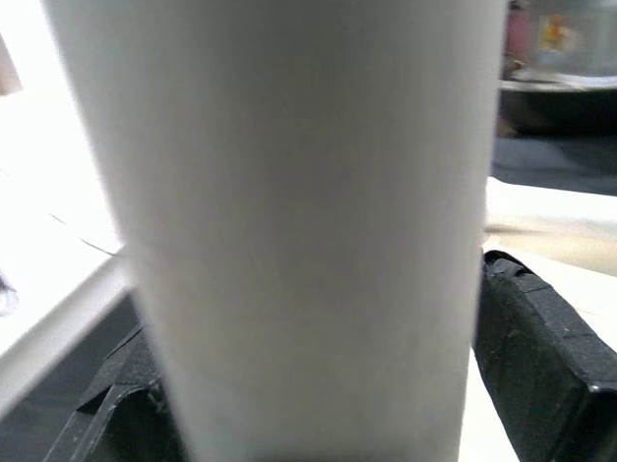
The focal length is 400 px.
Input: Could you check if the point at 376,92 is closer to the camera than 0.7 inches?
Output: no
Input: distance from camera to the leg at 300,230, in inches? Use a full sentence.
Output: Relative to the camera, the leg at 300,230 sits at a depth of 1.8 inches.
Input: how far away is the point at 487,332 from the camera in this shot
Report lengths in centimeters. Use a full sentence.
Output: The point at 487,332 appears at a camera distance of 7.9 centimeters.
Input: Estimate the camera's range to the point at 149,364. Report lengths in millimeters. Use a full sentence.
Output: The point at 149,364 has a depth from the camera of 65 millimeters.
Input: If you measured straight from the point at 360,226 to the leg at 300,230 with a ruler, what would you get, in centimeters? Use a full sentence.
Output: In the real scene, the point at 360,226 and the leg at 300,230 are separated by 0.7 centimeters, point to point.
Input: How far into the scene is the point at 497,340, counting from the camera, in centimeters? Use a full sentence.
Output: Relative to the camera, the point at 497,340 sits at a depth of 7.6 centimeters.
